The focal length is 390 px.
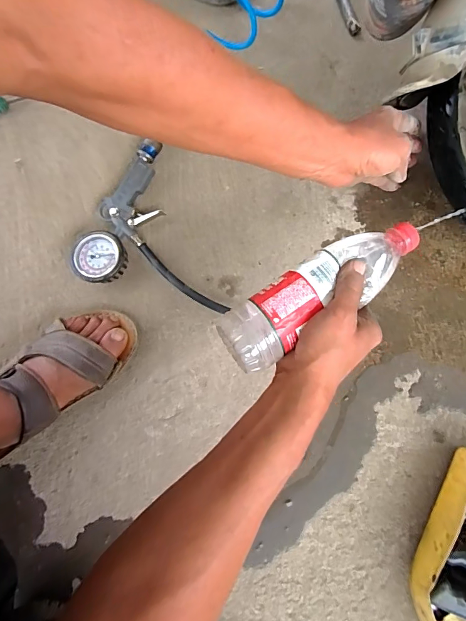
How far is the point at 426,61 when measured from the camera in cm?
36.1

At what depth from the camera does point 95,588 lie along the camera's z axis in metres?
0.29

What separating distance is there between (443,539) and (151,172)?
0.60 m

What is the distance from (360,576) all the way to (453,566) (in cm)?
10.7

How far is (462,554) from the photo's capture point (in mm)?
418

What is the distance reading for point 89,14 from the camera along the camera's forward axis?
0.670 feet

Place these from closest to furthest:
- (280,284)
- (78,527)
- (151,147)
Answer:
1. (280,284)
2. (78,527)
3. (151,147)

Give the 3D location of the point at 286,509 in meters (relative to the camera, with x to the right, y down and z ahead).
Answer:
(0.069, 0.247, 0.491)

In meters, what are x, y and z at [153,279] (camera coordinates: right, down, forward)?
(-0.111, -0.047, 0.570)

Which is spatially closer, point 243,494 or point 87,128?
point 243,494

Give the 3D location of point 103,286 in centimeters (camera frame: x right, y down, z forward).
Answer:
(-18.1, -3.7, 57.6)

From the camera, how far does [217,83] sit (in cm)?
25.4

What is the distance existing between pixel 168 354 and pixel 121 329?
70 millimetres

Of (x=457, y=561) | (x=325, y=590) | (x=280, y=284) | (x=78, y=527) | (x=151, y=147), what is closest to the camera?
(x=280, y=284)

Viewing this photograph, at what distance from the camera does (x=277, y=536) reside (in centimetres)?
48.6

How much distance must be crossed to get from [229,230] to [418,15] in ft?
1.11

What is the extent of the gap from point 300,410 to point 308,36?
0.60 m

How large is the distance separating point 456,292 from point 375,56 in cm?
38.4

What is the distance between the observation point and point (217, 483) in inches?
12.05

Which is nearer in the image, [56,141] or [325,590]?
[325,590]

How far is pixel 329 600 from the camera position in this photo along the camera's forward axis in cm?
46.4

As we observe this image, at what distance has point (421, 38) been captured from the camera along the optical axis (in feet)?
1.19

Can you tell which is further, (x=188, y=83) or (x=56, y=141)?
(x=56, y=141)
